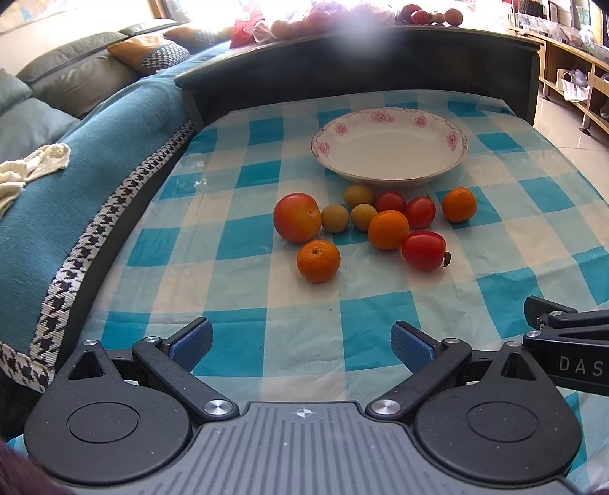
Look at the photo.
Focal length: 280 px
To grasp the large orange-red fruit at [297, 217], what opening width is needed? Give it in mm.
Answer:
42 millimetres
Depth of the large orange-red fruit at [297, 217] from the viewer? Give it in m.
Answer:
0.238 metres
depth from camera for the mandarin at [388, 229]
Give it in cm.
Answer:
22.1 centimetres
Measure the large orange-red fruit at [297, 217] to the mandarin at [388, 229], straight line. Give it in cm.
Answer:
7.6 centimetres
